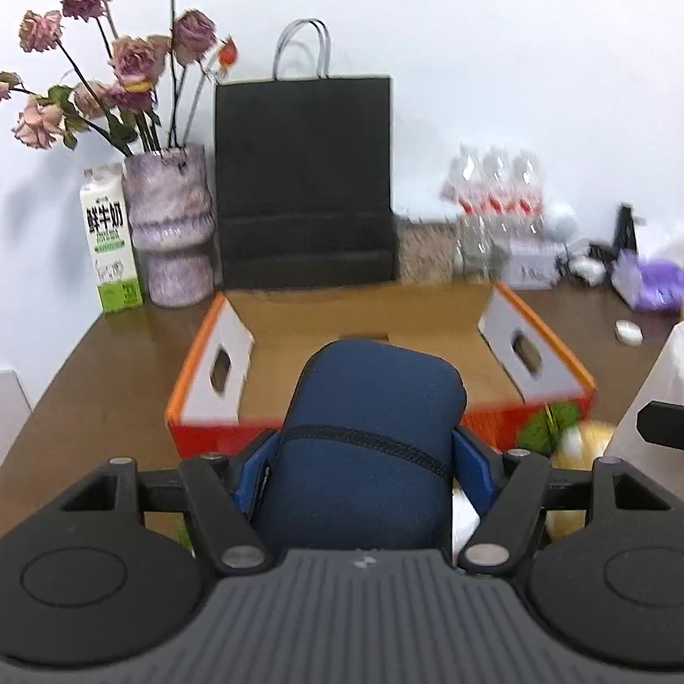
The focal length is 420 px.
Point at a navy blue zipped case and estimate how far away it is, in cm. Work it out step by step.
Pixel: (376, 405)
Endpoints: (275, 441), (453, 460)
Size in pixels = √((453 - 275)² + (460 - 441)²) = 179 px
True size ≈ 6.0 cm
Depth = focal length · true size / size in pixels = 420 · 6.0 / 179 = 14.1 cm
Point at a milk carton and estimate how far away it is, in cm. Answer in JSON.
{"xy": [111, 237], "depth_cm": 55.7}
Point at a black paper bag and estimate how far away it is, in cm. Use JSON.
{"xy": [303, 182], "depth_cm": 57.2}
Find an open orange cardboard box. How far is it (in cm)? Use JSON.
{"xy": [543, 343], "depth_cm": 37.5}
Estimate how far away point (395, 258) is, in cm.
66.3
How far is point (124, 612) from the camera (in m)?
0.040
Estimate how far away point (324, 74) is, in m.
0.594
